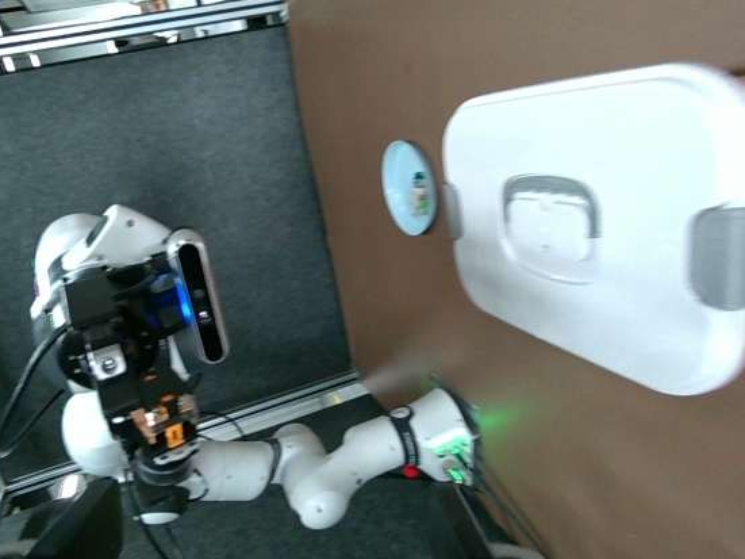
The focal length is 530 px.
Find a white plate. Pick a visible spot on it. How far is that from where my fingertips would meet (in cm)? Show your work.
Where the fingertips would meet: at (281, 495), depth ≈ 16.4 cm
White plate: at (413, 203), depth ≈ 99.7 cm
Ahead = object depth − fingertip depth = 99.7 − 16.4 = 83.3 cm
Right of the fingertips ≈ 19.6 cm
Down from the fingertips ≈ -25.1 cm
Straight-line distance = √(ahead² + right² + down²) = √(83.3² + 19.6² + (-25.1)²) = 89.2 cm
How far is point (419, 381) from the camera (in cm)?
127.8
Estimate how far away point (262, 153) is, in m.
1.612
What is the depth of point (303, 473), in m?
1.007
